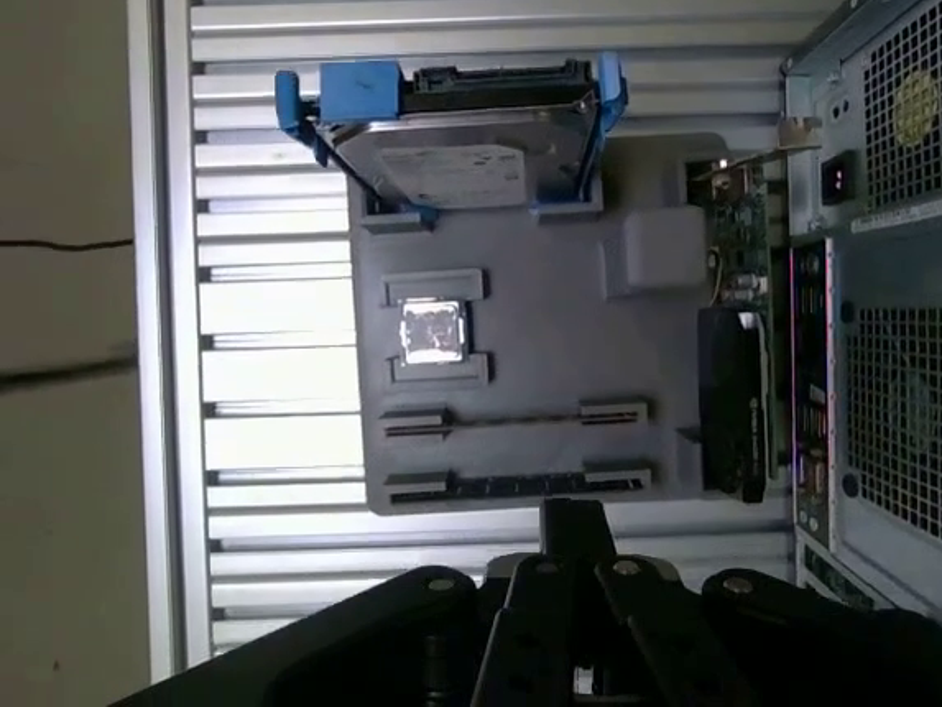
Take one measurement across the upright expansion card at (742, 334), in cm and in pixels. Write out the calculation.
Physical span ≈ 15.6 cm
Endpoints: (733, 165), (751, 500)
Span in the image = √((751 − 733)² + (500 − 165)²) = 335 px
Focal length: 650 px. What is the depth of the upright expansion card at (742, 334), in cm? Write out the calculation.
Distance from the camera = focal length × physical span / span in the image = 650 × 15.6 / 335 = 30.3 cm
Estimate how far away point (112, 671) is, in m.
1.17
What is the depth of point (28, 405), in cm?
116.7
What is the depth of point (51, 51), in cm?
115.4
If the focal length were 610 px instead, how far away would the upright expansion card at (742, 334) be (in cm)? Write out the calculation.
Distance from the camera = focal length × physical span / span in the image = 610 × 15.6 / 335 = 28.4 cm
